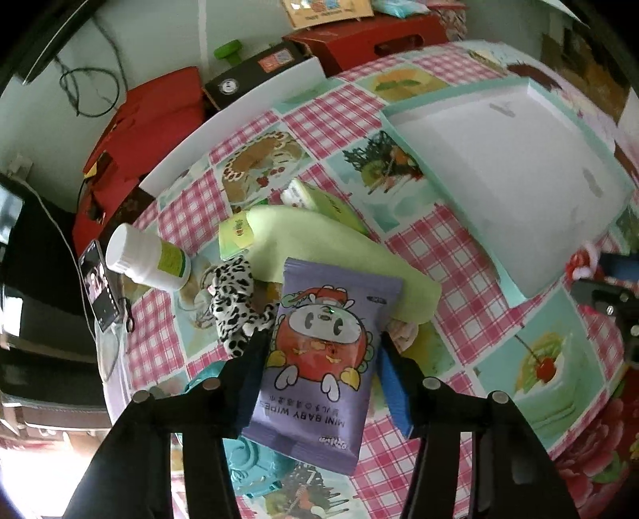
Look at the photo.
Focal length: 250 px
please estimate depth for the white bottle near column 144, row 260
0.208 m
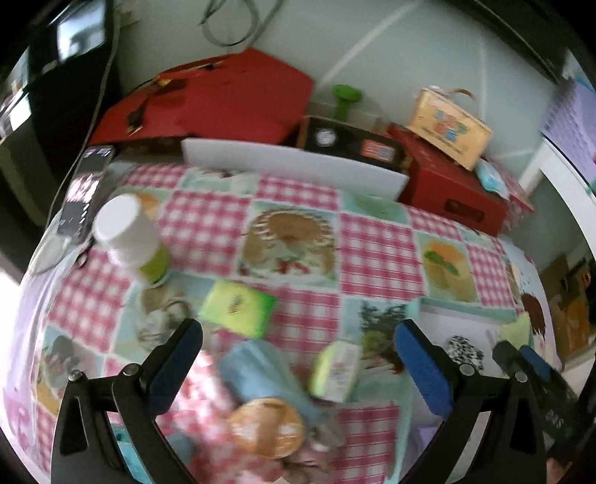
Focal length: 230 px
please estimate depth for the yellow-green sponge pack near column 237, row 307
0.206 m
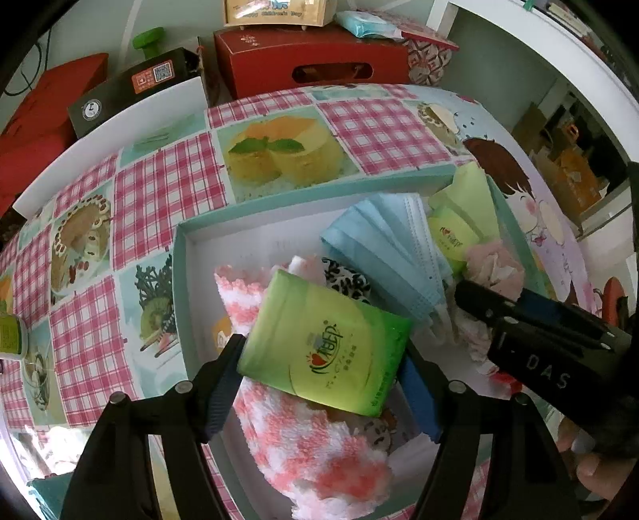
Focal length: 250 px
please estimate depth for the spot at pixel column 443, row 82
0.506 m
